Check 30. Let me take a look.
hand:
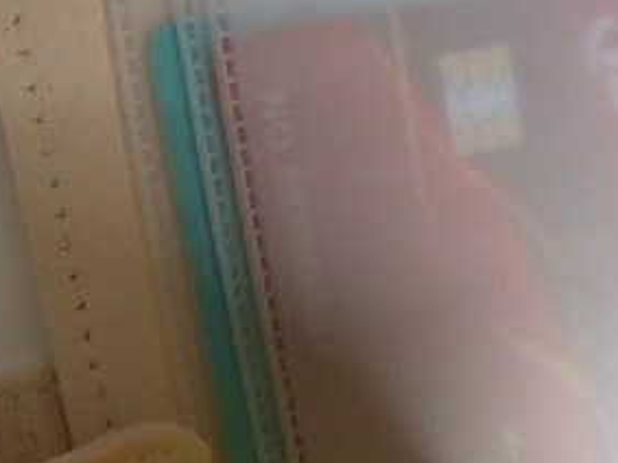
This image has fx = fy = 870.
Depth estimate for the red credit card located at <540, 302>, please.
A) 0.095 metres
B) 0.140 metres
A) 0.095 metres
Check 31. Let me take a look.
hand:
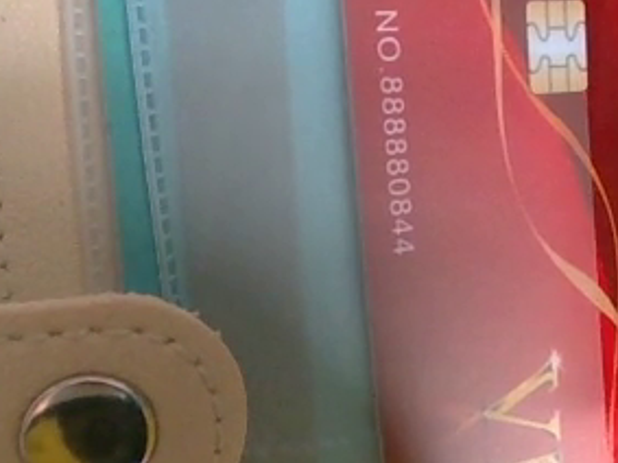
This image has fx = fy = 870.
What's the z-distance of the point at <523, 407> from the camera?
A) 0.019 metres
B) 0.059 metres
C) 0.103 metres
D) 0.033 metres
C) 0.103 metres
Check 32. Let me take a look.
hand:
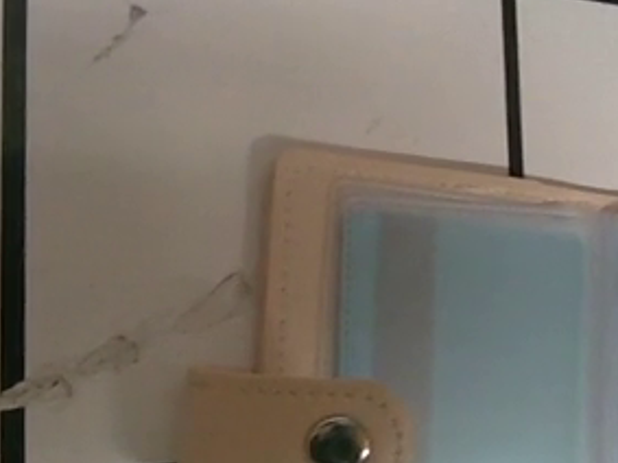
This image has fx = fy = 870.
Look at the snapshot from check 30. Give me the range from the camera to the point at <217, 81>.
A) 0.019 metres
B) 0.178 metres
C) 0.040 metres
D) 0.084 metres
D) 0.084 metres
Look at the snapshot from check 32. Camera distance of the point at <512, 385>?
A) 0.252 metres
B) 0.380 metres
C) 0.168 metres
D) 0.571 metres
C) 0.168 metres
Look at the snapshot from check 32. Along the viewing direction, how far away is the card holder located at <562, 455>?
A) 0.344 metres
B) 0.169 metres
B) 0.169 metres
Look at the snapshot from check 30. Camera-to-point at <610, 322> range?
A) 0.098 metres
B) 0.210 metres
A) 0.098 metres
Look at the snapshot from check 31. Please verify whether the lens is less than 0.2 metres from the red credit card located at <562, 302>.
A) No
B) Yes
B) Yes
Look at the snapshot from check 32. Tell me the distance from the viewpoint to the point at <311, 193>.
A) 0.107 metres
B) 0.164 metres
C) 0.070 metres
B) 0.164 metres
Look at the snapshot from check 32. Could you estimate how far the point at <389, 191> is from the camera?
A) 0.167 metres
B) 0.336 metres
A) 0.167 metres
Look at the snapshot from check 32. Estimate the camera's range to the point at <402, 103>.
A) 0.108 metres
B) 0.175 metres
B) 0.175 metres
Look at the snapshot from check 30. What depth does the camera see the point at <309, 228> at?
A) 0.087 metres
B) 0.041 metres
A) 0.087 metres
